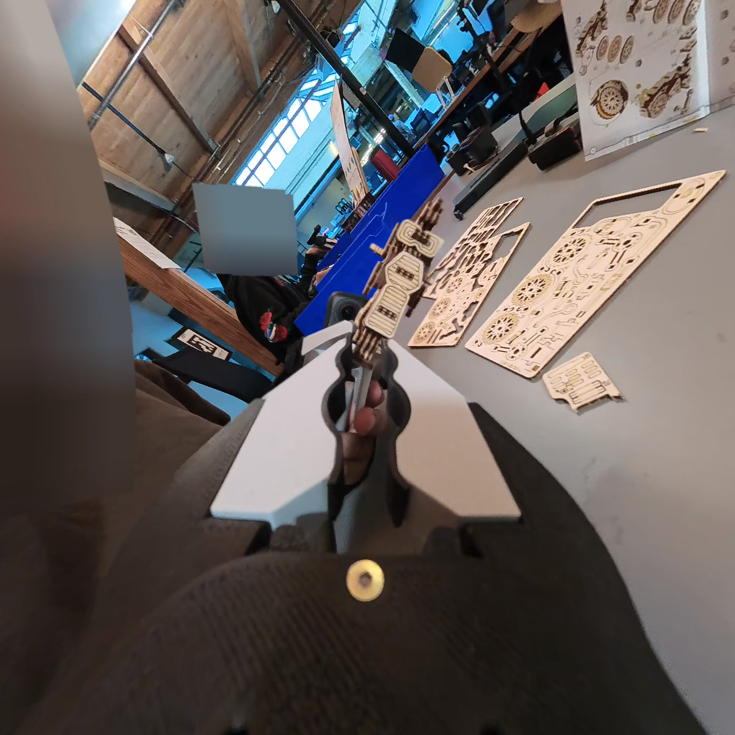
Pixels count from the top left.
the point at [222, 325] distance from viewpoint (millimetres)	1891
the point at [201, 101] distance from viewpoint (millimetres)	4330
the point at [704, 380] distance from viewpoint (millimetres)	131
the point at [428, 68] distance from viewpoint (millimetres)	2248
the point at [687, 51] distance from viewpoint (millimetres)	215
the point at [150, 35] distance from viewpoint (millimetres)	2677
